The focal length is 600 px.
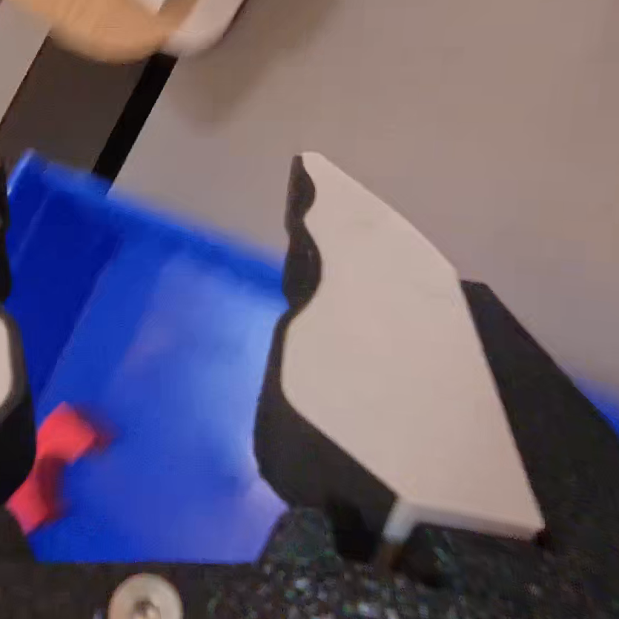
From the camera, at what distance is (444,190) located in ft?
1.095

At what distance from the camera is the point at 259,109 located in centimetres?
35.6

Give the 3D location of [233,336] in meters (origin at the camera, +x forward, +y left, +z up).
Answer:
(0.341, 0.045, -0.013)

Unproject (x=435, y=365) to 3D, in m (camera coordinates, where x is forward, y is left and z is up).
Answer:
(0.085, -0.014, -0.006)

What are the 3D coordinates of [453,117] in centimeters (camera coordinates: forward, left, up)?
(33.7, -7.2, 10.5)

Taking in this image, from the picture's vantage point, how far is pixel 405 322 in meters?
0.090

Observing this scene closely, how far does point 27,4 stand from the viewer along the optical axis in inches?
8.65

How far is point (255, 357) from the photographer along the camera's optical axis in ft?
1.111

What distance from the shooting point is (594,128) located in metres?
0.326

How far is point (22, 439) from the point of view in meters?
0.071

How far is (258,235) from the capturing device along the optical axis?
0.348 metres

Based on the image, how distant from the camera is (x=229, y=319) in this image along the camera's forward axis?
342 millimetres
